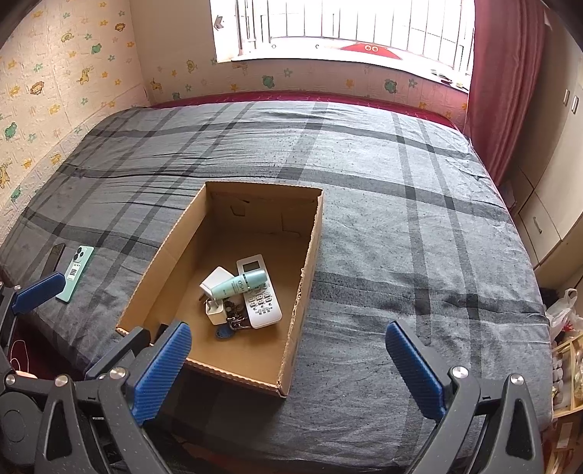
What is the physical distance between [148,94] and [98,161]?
3.127ft

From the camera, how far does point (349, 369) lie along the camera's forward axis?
0.947ft

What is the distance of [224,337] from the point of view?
1.071 ft

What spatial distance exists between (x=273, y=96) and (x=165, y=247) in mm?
1142

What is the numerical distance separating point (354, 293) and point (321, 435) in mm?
226

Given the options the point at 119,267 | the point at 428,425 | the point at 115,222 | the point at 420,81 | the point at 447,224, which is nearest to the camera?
the point at 428,425

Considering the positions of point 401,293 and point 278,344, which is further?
point 401,293

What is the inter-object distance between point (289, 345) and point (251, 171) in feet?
1.622

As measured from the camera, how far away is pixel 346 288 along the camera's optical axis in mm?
377

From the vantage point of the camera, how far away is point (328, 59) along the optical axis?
1025 millimetres

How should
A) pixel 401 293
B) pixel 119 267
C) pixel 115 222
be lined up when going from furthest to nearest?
pixel 115 222 > pixel 119 267 > pixel 401 293

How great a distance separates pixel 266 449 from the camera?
8.50 inches

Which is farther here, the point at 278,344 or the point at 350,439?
the point at 278,344

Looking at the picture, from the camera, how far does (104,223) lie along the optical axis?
0.508 m

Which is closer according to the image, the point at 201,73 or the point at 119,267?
the point at 119,267

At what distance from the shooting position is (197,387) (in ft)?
0.891

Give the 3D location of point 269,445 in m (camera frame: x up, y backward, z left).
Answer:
(-0.270, -0.219, 0.029)

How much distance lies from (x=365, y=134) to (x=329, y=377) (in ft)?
2.392

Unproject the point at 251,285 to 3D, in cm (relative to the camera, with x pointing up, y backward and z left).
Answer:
(-7.1, -34.2, 6.0)

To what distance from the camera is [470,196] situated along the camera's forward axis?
53.0cm

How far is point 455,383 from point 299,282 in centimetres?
33.4

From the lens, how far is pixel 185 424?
0.763ft

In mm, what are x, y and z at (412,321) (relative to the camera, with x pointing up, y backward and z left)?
(-133, -331, -197)
